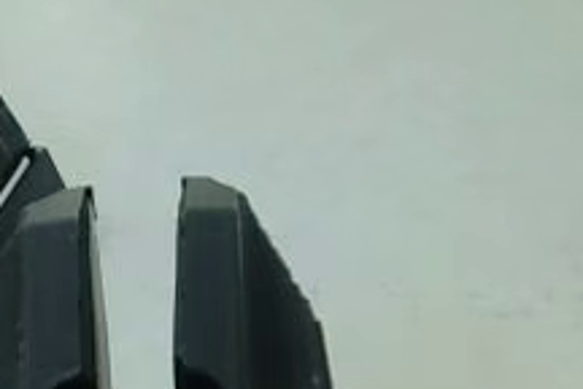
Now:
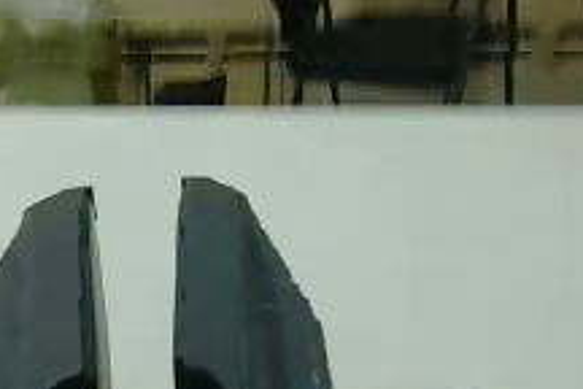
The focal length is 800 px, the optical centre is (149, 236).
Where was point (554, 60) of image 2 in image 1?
out of view
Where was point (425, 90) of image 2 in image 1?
out of view
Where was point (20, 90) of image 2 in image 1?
out of view
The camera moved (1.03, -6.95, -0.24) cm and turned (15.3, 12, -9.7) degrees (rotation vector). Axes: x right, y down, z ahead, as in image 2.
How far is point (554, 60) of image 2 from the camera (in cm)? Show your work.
Same point in image 1: out of view, so can't triangulate
Depth ≈ 254.2 cm
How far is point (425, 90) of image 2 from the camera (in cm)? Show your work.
Same point in image 1: out of view, so can't triangulate
Depth ≈ 211.5 cm
